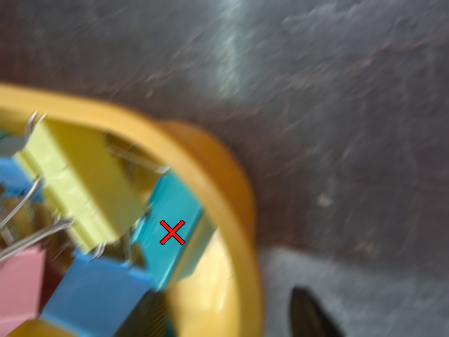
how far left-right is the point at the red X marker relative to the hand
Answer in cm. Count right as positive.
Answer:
-2.2
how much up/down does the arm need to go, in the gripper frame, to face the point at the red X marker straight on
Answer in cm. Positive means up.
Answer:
0.9
